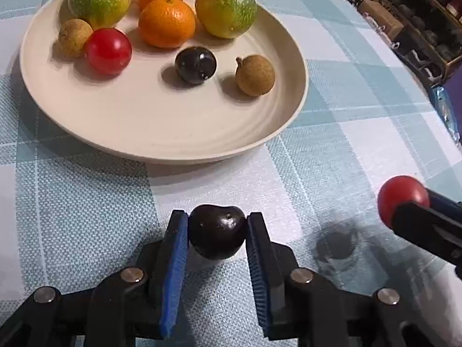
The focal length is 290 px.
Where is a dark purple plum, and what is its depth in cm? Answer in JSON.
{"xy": [216, 237], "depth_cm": 12.8}
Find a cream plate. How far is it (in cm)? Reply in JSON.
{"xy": [149, 128], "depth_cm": 18.2}
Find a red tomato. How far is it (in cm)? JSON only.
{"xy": [108, 51], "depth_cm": 17.7}
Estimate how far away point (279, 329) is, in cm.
6.6
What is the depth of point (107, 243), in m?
0.140
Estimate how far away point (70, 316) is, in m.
0.062
